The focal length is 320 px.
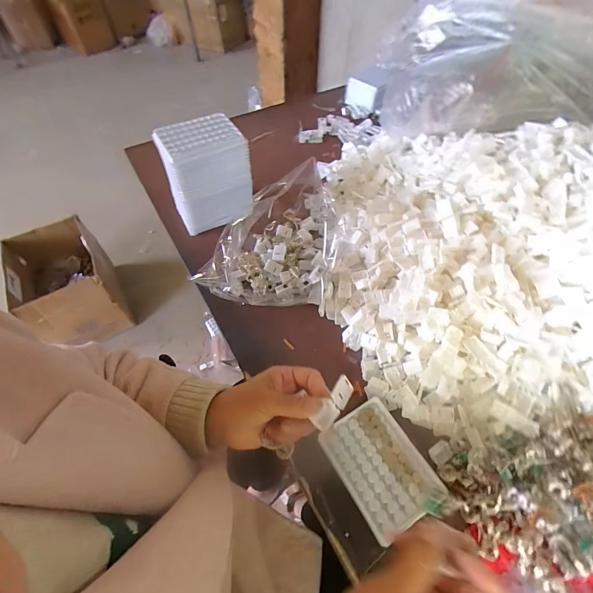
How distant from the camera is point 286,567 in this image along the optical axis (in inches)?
16.00

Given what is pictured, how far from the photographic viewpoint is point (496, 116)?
52.8 centimetres

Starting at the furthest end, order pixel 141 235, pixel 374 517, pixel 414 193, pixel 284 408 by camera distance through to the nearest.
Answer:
pixel 141 235 > pixel 414 193 > pixel 374 517 > pixel 284 408

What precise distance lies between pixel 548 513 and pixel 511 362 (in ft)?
0.522

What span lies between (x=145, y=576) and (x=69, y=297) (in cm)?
109.1

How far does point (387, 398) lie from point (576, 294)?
275 millimetres

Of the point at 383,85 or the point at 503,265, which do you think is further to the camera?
the point at 383,85

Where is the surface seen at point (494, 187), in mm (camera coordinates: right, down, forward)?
(292, -161, 476)

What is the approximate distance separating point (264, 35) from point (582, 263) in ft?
4.927

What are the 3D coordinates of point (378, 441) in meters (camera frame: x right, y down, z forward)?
(0.100, 0.178, 0.396)

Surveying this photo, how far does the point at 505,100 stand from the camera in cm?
51.3

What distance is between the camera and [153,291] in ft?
4.541

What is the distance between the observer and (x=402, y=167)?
59.0 cm

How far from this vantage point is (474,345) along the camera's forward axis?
0.412 m

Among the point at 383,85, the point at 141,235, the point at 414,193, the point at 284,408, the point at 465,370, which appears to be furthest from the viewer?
the point at 141,235

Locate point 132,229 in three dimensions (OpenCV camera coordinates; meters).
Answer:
(-1.012, -0.410, 1.990)

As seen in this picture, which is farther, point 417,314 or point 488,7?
point 488,7

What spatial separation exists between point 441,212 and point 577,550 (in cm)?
41.6

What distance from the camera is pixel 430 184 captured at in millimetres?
524

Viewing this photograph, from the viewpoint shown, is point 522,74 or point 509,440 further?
point 522,74

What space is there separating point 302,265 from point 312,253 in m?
0.028

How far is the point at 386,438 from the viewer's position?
396 mm

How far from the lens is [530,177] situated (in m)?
0.460
